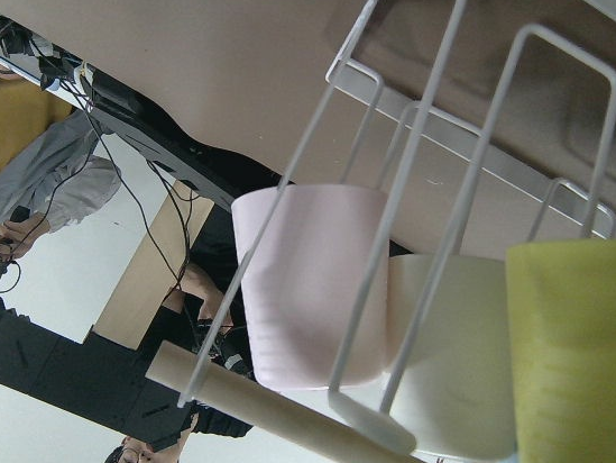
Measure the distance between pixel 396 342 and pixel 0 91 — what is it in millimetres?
1352

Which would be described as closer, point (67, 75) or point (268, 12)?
point (268, 12)

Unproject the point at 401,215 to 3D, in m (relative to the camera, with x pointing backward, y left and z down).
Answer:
(-0.470, -0.083, -0.015)

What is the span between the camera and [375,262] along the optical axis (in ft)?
0.575

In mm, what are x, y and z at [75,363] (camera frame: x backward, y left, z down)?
(-1009, 451, 256)

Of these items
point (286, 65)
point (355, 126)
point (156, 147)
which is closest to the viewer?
point (286, 65)

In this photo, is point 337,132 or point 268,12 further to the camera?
point 337,132

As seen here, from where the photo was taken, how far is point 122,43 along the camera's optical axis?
392mm

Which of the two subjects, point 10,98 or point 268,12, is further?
point 10,98

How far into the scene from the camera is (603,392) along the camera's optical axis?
0.135 metres

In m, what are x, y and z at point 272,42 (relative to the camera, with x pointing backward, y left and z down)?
(-0.294, 0.020, -0.107)

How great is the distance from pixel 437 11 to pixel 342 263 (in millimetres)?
110

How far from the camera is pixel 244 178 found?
1.844ft

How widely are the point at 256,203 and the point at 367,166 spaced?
0.646 feet

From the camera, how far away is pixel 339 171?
438 millimetres

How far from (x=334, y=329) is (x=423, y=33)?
0.134 metres

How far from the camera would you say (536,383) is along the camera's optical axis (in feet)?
0.490

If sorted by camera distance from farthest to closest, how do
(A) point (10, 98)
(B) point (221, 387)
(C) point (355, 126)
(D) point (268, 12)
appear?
(A) point (10, 98)
(C) point (355, 126)
(D) point (268, 12)
(B) point (221, 387)

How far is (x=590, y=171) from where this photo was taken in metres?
0.271

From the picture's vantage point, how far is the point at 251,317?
22.4 centimetres

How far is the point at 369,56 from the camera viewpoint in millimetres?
264

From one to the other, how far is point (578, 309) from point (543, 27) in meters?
0.107

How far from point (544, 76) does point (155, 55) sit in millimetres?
277
